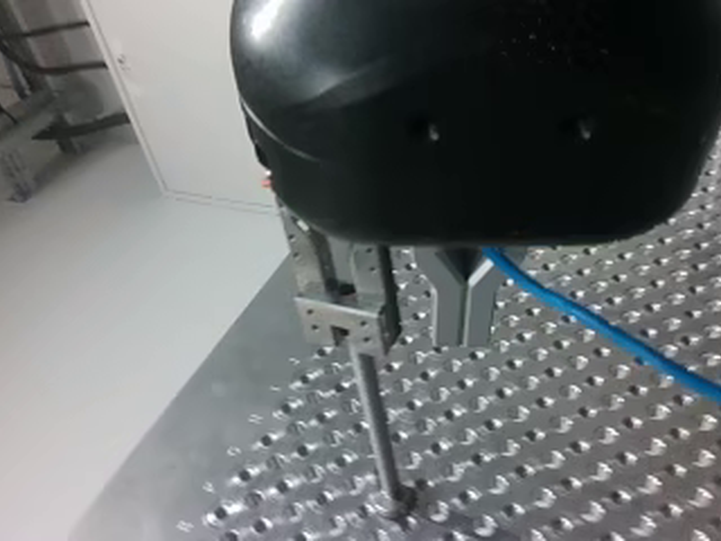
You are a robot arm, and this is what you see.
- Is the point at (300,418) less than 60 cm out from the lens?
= yes
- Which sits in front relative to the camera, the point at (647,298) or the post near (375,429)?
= post near (375,429)
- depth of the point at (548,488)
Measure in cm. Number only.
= 29.0
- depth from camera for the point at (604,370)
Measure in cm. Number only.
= 33.4
